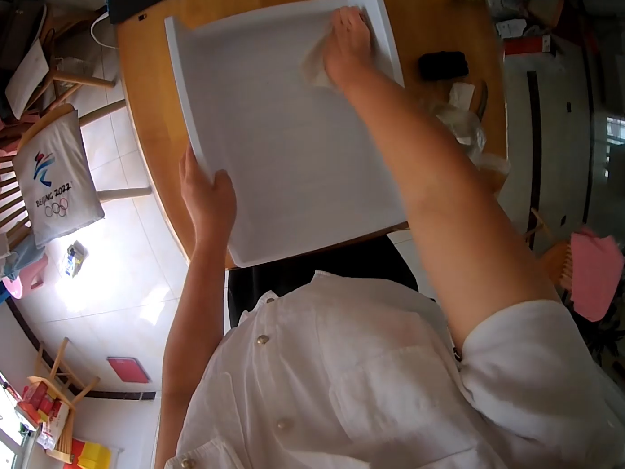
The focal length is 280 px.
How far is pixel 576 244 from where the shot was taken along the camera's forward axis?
124.9cm

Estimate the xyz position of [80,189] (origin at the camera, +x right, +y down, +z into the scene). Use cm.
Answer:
(-76.2, -14.2, 65.9)

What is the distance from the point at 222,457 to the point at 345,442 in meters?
0.091

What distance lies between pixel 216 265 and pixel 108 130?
127.8 centimetres

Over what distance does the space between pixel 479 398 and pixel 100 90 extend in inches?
64.54

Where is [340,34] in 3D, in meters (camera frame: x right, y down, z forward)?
(0.038, -0.287, 0.320)

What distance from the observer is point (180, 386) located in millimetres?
254

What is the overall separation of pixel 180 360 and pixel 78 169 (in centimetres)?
79.0

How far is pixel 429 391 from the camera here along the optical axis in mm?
135

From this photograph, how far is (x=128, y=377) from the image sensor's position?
1.771m

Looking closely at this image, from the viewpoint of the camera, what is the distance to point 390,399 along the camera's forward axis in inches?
5.78

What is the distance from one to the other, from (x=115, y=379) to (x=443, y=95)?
2.915m

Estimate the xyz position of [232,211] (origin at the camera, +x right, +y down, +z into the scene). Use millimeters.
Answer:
(-99, -28, 331)

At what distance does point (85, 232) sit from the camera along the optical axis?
4.128ft

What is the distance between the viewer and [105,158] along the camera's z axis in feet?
3.505

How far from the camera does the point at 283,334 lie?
238 millimetres

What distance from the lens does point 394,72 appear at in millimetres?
314
